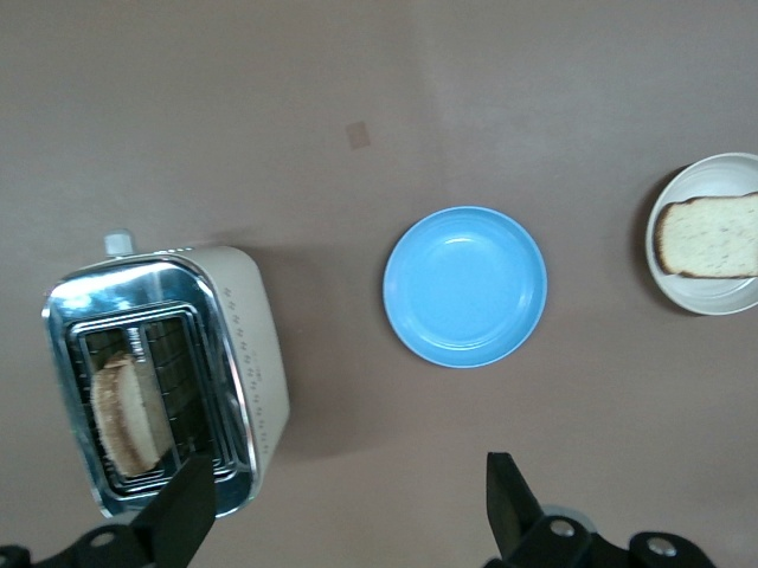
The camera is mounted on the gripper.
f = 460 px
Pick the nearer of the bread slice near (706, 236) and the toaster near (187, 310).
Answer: toaster
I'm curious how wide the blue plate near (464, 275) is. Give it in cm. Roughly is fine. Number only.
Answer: 20
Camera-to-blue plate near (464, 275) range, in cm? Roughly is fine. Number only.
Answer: 57
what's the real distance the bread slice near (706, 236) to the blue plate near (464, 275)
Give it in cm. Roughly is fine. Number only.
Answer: 30
